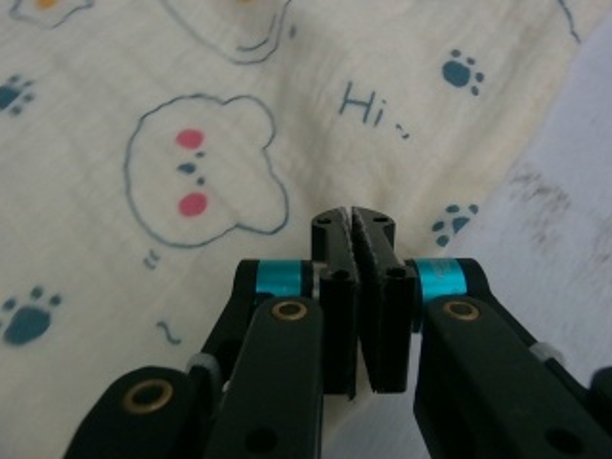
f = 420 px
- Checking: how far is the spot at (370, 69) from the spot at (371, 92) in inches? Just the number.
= 0.4
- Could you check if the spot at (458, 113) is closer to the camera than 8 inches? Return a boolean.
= true
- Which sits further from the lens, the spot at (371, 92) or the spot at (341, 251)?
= spot at (371, 92)
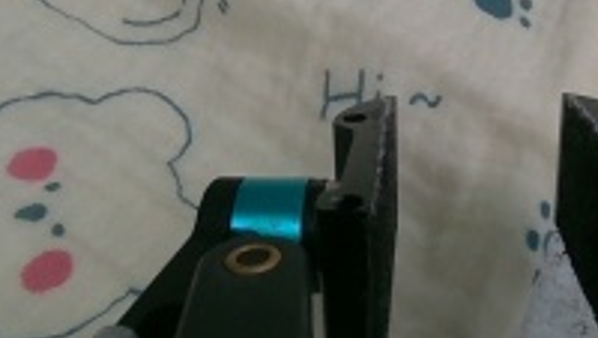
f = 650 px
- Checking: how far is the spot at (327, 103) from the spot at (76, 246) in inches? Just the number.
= 2.1
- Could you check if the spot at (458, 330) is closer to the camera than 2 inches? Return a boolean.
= false
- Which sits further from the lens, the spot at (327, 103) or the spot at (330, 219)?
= spot at (327, 103)
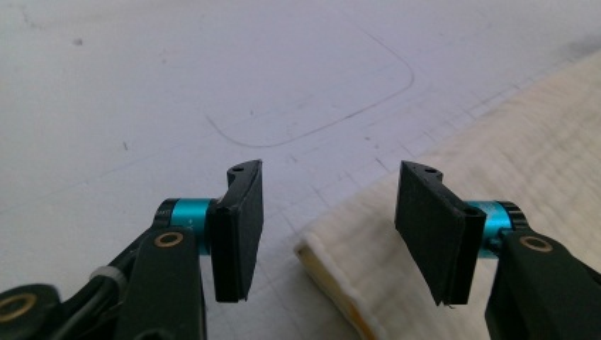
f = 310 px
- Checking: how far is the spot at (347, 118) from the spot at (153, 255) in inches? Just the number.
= 5.6
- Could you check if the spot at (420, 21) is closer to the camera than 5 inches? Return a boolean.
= false
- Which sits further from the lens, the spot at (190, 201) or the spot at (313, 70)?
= spot at (313, 70)
